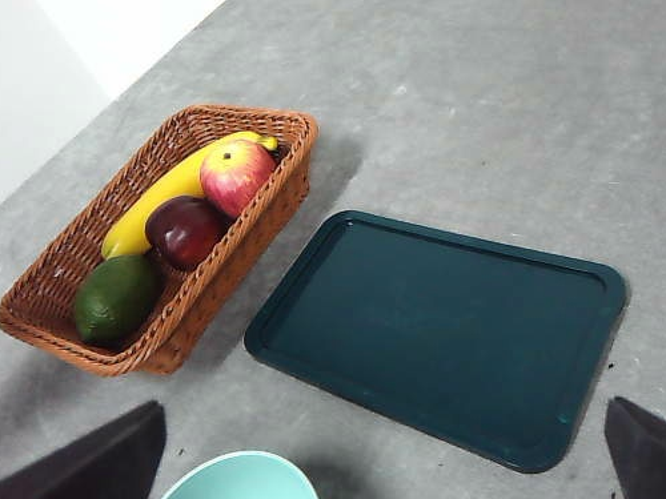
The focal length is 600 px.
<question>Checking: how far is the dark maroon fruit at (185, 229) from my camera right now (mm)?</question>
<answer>approximately 516 millimeters</answer>
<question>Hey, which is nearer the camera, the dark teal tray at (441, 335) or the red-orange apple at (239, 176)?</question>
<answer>the dark teal tray</answer>
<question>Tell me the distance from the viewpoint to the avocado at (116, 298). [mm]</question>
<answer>approximately 497 millimeters</answer>
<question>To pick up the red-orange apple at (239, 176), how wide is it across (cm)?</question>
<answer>approximately 5.5 centimeters</answer>
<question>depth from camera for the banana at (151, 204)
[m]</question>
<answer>approximately 0.570 meters</answer>
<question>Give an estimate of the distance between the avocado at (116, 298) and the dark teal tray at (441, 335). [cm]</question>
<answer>approximately 26.9 centimeters</answer>
